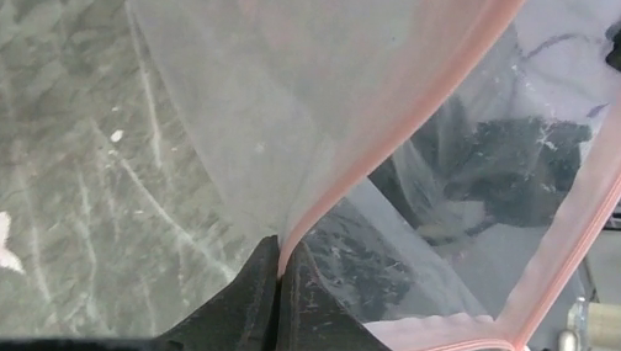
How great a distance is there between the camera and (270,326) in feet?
0.288

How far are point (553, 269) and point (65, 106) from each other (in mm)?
251

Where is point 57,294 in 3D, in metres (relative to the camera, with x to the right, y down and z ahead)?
(-0.135, 0.064, 0.280)

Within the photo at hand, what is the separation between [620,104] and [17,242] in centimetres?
27.0

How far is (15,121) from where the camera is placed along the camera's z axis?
0.269 metres

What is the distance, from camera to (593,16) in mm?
142

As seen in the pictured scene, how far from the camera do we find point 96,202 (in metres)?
0.297

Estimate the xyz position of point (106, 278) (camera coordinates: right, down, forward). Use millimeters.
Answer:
(-115, 59, 299)

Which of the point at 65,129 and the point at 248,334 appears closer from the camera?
the point at 248,334

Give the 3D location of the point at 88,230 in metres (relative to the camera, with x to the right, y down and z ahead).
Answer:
(-0.123, 0.031, 0.293)

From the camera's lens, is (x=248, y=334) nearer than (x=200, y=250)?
Yes

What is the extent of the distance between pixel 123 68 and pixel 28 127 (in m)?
0.065

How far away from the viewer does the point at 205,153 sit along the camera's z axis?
350mm

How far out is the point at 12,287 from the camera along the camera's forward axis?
26.5 cm

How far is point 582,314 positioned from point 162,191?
734 millimetres

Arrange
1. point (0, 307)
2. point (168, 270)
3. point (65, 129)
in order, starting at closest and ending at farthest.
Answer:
point (0, 307) < point (65, 129) < point (168, 270)

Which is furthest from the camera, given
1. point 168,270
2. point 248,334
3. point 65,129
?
point 168,270

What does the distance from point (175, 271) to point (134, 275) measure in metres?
0.027

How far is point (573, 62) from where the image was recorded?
158 mm

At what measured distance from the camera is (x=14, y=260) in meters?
0.265

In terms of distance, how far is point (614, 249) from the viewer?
0.842m
